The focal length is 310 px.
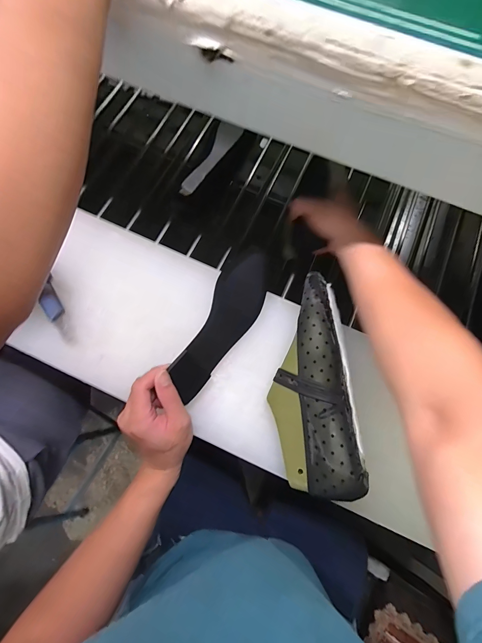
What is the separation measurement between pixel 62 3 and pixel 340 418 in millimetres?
428

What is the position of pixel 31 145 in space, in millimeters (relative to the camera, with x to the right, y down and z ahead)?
(-138, -116, 208)

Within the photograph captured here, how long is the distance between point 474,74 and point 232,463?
667 millimetres

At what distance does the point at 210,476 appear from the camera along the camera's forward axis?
0.65 meters

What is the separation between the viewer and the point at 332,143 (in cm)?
31.2

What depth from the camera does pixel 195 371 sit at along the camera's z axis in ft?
1.41

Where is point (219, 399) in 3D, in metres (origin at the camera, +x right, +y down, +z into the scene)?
(-0.031, 0.110, 0.445)

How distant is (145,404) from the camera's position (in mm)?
377

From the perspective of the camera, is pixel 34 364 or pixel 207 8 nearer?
pixel 207 8

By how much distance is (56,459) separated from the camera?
24.40 inches

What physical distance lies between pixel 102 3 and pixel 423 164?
0.31 m

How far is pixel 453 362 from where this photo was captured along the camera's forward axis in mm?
265

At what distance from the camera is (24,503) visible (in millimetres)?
533

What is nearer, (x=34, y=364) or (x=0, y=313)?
(x=0, y=313)

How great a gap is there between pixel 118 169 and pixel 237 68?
0.44 metres

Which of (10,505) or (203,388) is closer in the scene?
(203,388)

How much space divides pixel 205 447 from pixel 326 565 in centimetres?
29.4

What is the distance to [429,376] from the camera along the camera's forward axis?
276 millimetres

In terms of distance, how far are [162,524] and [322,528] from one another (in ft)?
0.99

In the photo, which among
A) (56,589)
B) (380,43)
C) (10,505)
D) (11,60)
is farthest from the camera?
(10,505)

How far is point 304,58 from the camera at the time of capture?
8.82 inches

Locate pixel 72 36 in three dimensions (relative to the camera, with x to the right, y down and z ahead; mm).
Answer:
(-115, -194, 213)

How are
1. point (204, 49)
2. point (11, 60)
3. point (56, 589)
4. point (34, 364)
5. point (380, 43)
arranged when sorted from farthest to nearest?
point (34, 364) > point (56, 589) > point (204, 49) > point (380, 43) > point (11, 60)
